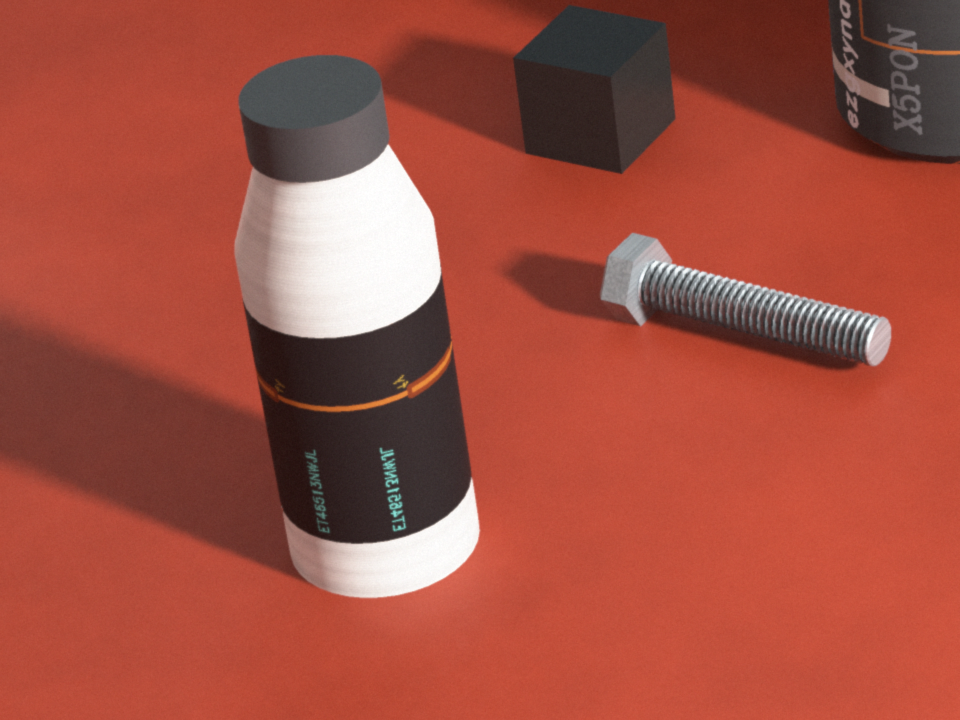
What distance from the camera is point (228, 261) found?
93.8 centimetres

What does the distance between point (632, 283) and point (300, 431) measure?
120mm

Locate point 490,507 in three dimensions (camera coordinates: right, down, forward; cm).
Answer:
(0.2, 3.3, 83.8)

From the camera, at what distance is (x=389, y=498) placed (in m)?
0.801

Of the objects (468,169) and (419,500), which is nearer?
(419,500)

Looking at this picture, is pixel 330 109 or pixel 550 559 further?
pixel 550 559

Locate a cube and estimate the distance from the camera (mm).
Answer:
[595,88], 939 mm

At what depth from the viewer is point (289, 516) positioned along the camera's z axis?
81.7 centimetres

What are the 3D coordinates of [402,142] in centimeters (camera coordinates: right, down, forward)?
(-2.0, -5.7, 97.6)

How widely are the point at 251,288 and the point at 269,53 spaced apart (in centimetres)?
25.3

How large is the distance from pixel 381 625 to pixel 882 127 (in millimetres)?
210

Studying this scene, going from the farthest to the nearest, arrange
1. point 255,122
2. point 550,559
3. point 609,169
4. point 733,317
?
1. point 609,169
2. point 733,317
3. point 550,559
4. point 255,122

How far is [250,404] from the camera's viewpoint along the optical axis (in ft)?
2.900

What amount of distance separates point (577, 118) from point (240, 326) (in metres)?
0.106

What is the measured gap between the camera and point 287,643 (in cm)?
80.6

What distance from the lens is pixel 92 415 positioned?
0.888 meters

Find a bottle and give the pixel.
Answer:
(350, 336)

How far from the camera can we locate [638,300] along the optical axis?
88.7 cm

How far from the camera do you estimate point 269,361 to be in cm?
79.0
